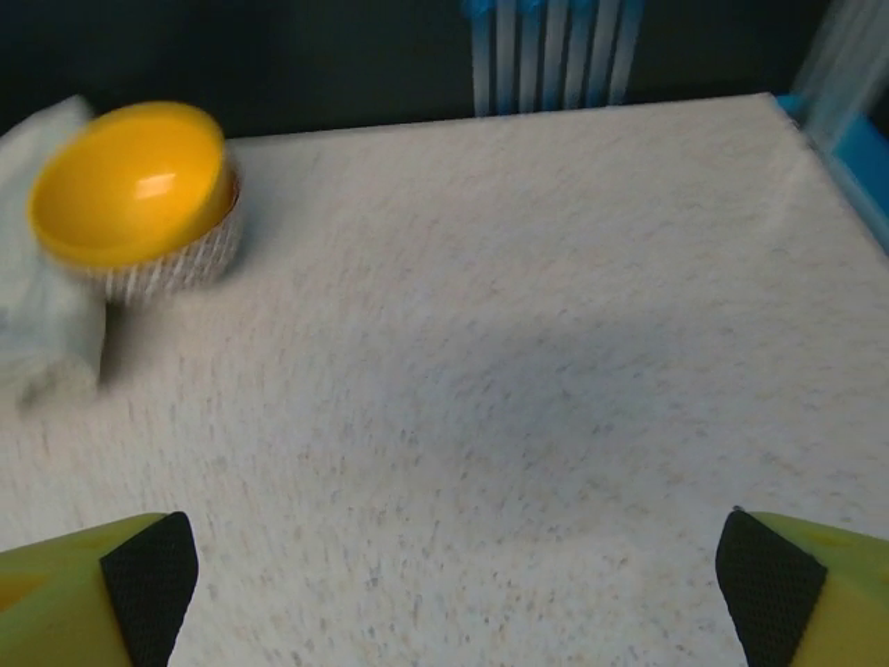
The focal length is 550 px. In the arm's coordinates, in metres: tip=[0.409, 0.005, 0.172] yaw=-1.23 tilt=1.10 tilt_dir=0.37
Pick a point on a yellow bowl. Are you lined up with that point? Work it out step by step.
Yellow bowl: pixel (128, 181)
Going straight down, the gripper lands at: (475, 659)
Offset right in the image ≈ -0.209 m
Offset up in the image ≈ 0.255 m
Image right, in the arm's axes = (cos(yaw), sin(yaw)) = (cos(-1.23), sin(-1.23)) = (0.334, -0.942)
Image up, in the arm's axes = (-sin(yaw), cos(yaw)) = (0.942, 0.334)
Move = offset right · image right + offset up · image up = -0.209 · (0.334, -0.942) + 0.255 · (0.942, 0.334) = (0.170, 0.282) m
Goal = tip + move = (0.409, 0.005) + (0.170, 0.282) = (0.579, 0.287) m
Length of the move = √(0.170² + 0.282²) = 0.329 m
Lined up (within 0.02 m)? 0.329 ≥ 0.02, so no
